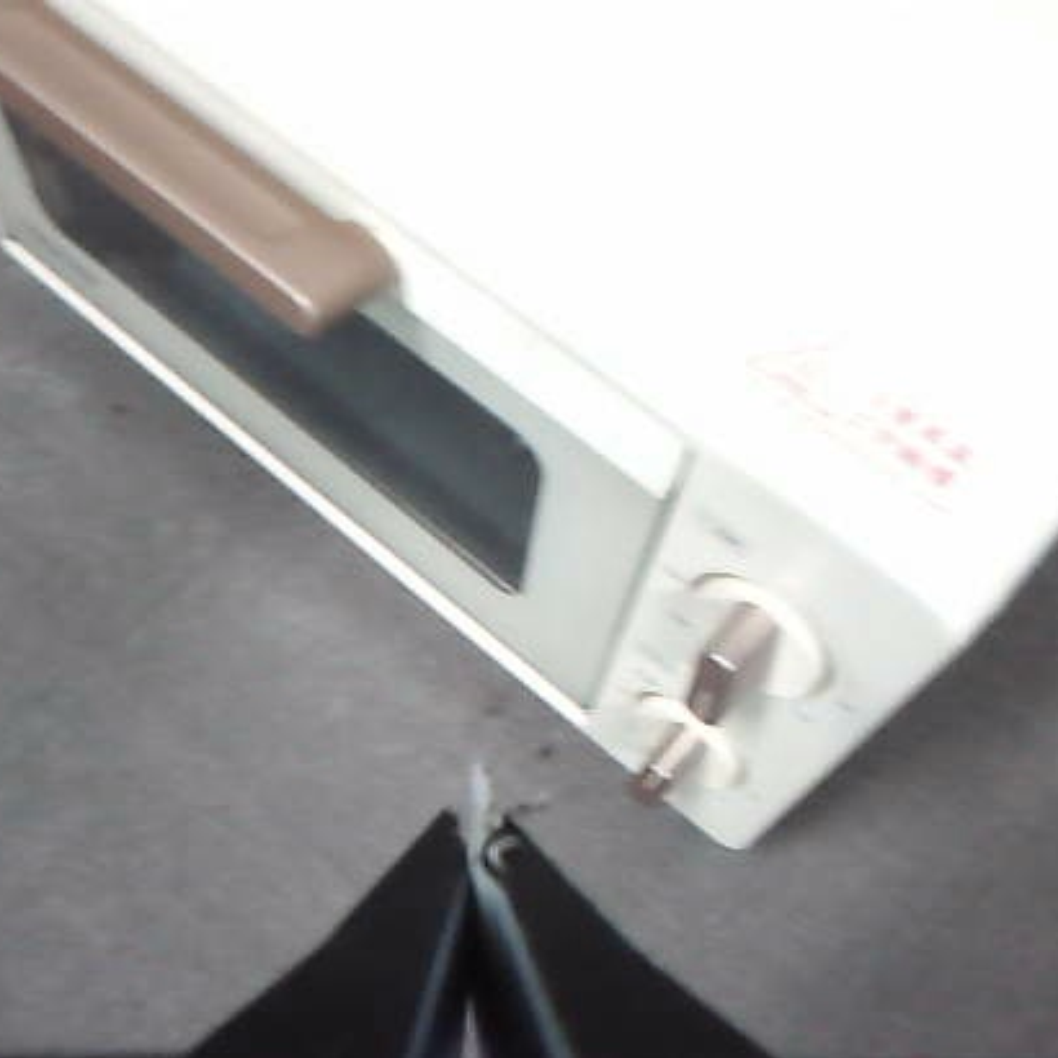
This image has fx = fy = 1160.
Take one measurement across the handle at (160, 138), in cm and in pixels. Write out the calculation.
True span ≈ 2.5 cm
Edges: (122, 193), (182, 109)
Span in pixels = sqrt((182 - 122)^2 + (193 - 109)^2) = 103 px
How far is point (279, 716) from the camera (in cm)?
41.3
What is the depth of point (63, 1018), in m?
0.367
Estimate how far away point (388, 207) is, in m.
0.250
